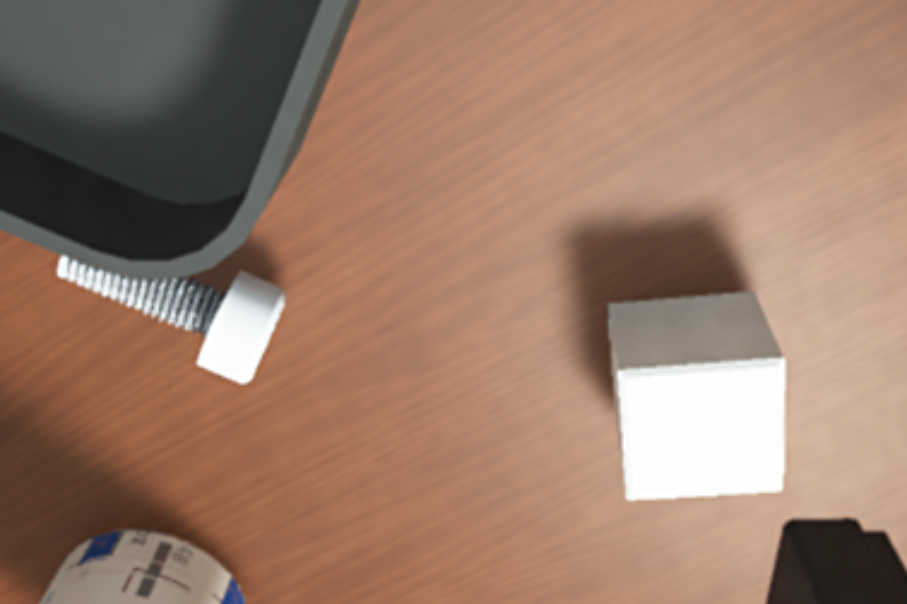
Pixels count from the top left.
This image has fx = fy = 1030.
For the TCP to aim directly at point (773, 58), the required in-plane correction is three inches right and one inch up.
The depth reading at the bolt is nine inches.
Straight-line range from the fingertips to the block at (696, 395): four inches.
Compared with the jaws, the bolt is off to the left.
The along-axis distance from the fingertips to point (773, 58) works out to four inches.
